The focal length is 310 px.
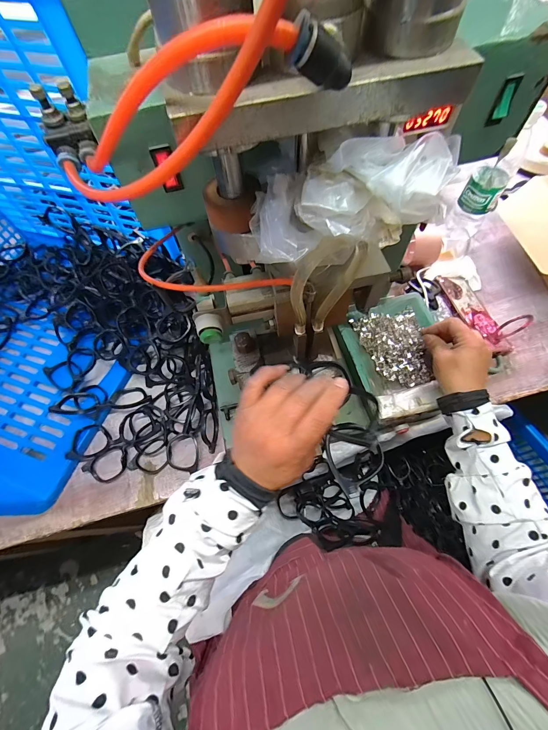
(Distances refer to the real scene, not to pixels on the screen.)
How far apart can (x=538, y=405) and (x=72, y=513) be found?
62.20 inches

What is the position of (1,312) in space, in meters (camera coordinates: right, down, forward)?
(-0.523, -0.101, 0.590)

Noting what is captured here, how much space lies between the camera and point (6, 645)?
0.983 m

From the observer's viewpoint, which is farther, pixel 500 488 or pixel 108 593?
pixel 500 488

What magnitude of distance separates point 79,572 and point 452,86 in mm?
1459

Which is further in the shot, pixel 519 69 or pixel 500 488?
pixel 500 488

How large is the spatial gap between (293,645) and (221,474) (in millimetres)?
132

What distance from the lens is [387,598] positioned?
240 mm

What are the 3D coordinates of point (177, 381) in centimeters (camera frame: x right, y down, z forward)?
(-16.4, 2.7, 52.2)

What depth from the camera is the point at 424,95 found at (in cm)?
13.2

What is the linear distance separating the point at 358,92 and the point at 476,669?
317 mm

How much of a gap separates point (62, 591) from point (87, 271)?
3.689ft

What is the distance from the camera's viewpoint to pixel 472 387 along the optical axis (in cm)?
37.7

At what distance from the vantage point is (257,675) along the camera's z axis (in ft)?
0.675

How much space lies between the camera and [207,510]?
0.879ft

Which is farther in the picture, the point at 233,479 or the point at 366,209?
the point at 233,479

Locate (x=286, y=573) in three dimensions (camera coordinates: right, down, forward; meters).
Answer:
(0.014, 0.225, 0.333)

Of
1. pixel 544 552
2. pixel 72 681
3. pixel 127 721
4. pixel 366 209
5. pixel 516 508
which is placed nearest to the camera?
pixel 366 209

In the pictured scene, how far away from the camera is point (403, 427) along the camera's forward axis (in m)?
0.458

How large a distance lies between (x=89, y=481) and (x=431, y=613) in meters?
0.456

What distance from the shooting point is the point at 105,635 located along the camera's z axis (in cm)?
24.3

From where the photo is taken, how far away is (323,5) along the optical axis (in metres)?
0.108

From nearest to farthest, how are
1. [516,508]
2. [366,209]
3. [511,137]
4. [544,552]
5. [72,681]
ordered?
[366,209] < [72,681] < [511,137] < [544,552] < [516,508]
